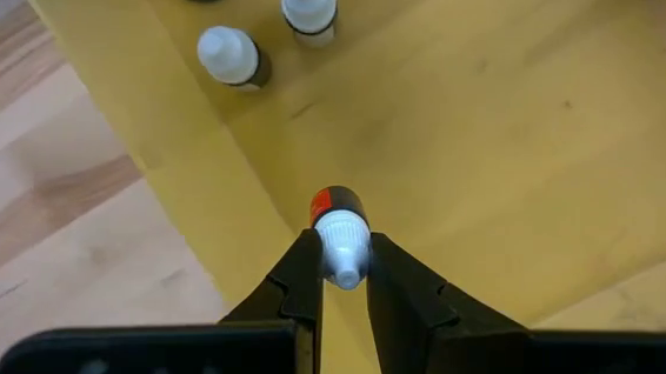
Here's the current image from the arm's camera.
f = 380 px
Input: What's the depth of the food coloring bottle at (x=339, y=233) in this frame?
Output: about 10.1 centimeters
Input: Range to the spot at pixel (x=266, y=152)?
Output: about 15.9 centimeters
Input: The spot at pixel (x=14, y=135) closer than the spot at pixel (x=403, y=371)?
Output: no
Input: What's the depth to the spot at pixel (x=205, y=147)?
Output: about 15.8 centimeters
